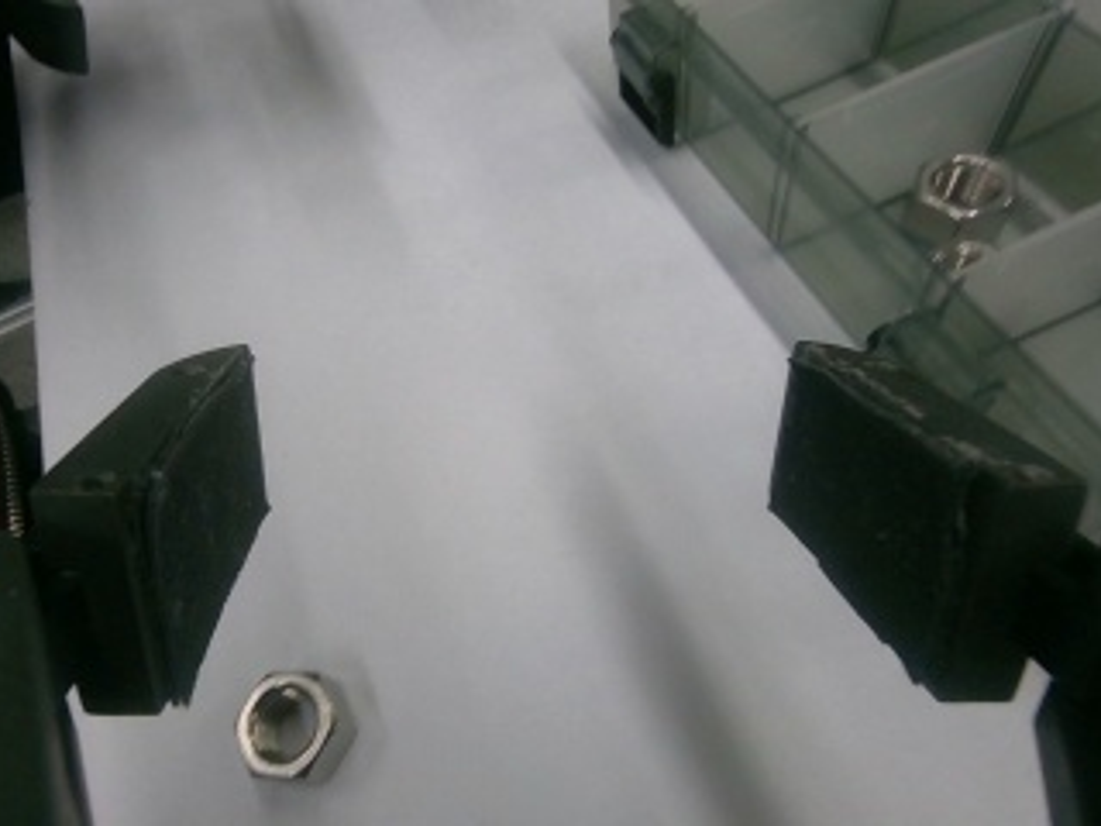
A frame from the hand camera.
Operator: How wide should I open the fingers to get around the nut at <294, 727>?
Robot: 23 mm
